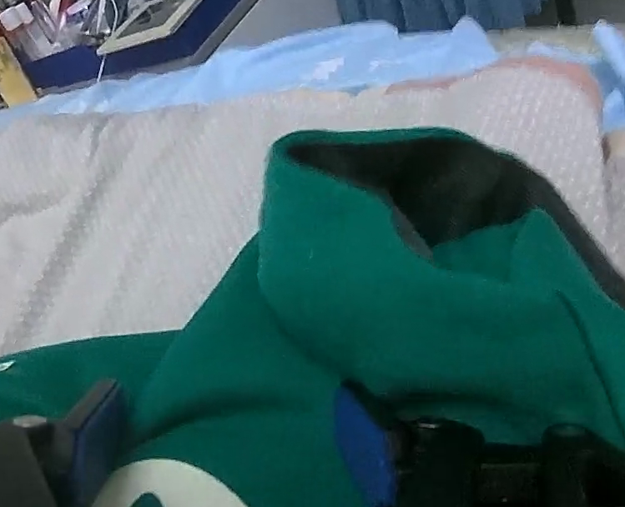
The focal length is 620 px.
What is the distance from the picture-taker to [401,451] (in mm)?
92

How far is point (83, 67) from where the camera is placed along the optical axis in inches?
34.66

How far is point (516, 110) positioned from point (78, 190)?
27.9 centimetres

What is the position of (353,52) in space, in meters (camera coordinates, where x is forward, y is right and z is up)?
(0.476, 0.035, 0.160)

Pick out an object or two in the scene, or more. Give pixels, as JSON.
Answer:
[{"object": "green sweatshirt", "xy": [429, 319]}]

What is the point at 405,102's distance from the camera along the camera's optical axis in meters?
0.308

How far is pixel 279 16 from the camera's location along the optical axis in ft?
3.572

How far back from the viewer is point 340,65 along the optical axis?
1.497ft

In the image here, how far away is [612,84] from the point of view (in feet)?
1.006

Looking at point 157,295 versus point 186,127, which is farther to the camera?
point 186,127

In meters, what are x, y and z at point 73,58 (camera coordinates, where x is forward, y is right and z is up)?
(0.907, -0.381, 0.319)

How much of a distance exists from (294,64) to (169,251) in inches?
9.10

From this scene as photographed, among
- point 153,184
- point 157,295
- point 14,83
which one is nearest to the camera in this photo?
point 157,295

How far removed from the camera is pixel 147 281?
303 millimetres

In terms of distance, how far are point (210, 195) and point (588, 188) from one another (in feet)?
0.648

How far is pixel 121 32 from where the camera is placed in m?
0.877

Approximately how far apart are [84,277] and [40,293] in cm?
3.2
